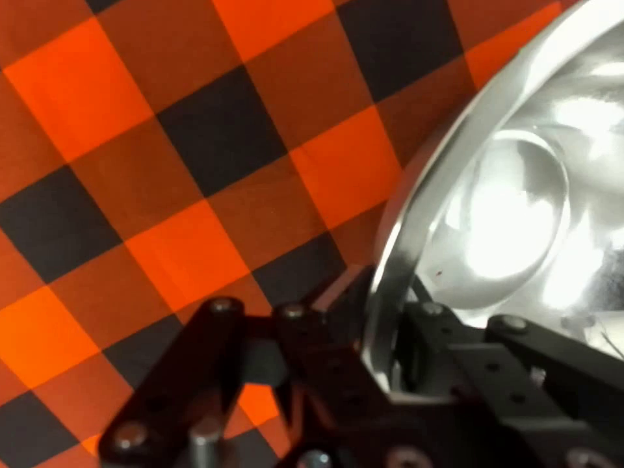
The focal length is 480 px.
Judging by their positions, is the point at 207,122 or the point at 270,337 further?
the point at 207,122

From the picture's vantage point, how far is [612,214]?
0.667ft

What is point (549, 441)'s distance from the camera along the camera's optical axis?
7.6cm

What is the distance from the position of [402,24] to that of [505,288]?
120mm

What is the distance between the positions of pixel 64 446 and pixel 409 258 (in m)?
0.225

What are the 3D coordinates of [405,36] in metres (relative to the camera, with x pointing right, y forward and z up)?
(0.038, 0.196, 0.080)

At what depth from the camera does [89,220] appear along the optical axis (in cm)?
20.4

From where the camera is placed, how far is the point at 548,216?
0.692ft

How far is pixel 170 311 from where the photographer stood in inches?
8.94

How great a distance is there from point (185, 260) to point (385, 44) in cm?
12.7

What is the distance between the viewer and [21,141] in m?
0.186

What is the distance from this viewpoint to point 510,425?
0.265ft

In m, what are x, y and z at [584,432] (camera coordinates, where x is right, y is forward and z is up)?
(0.043, 0.079, -0.032)

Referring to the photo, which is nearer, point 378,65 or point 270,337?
point 270,337

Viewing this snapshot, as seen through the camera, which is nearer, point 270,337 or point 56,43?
point 270,337

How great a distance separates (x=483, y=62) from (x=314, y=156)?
8.0 cm

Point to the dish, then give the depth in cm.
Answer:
[517,208], 21.0 cm

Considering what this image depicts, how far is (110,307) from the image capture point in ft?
0.725
